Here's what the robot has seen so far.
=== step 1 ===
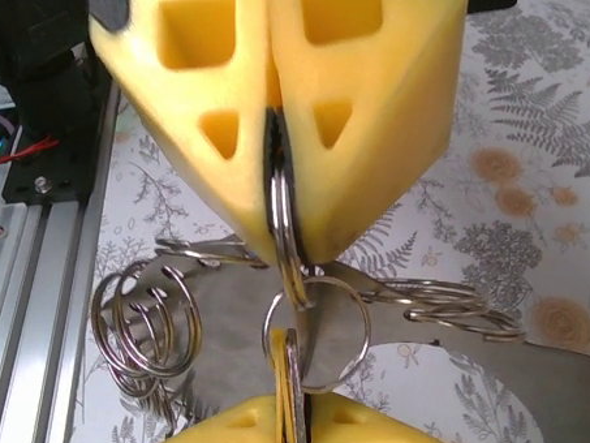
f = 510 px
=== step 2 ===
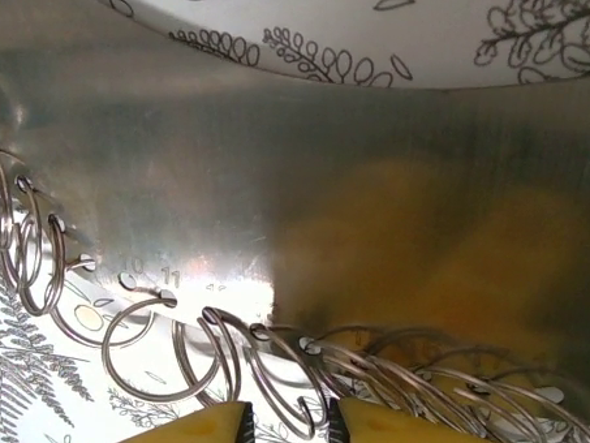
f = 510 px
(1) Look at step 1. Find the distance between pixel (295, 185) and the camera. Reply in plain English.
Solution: It's 6.2 cm away.
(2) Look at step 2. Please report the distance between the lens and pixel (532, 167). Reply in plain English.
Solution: Around 6.7 cm.
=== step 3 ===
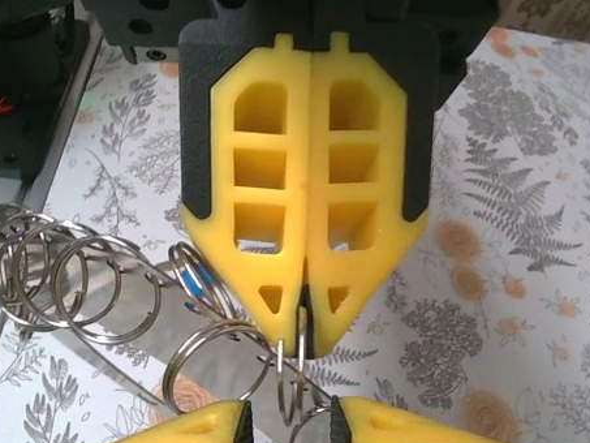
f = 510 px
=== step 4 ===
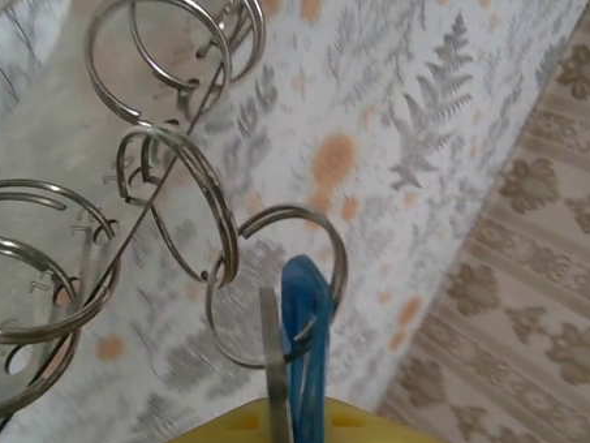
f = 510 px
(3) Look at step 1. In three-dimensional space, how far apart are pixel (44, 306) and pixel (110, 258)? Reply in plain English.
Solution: Approximately 5.5 cm.
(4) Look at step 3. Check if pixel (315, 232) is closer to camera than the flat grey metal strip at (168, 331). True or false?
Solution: True
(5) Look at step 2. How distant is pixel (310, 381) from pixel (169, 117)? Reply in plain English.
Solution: They're about 5.7 cm apart.
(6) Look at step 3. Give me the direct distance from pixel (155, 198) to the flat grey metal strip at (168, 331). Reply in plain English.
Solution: 11.0 cm or so.
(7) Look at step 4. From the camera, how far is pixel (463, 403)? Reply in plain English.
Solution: It's 62.5 cm away.
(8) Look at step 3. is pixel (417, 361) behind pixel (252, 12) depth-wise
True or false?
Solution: True
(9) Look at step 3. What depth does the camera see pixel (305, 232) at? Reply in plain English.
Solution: That's 10.5 cm.
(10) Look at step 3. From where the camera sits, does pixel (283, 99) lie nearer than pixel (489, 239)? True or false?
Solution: True
